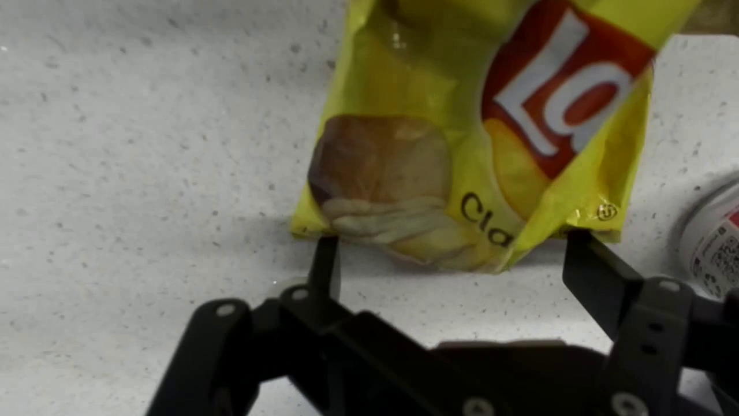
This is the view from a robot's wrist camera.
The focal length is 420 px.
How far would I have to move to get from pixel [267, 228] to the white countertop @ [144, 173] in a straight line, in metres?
It's about 0.048 metres.
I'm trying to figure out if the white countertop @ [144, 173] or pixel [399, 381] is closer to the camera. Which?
Pretty sure it's pixel [399, 381].
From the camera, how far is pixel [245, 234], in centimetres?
Close to 17.0 centimetres.
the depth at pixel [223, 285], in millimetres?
Around 187 millimetres.
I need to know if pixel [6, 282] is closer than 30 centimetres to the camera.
yes
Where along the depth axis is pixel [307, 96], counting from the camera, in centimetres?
It's 13.8 centimetres away.
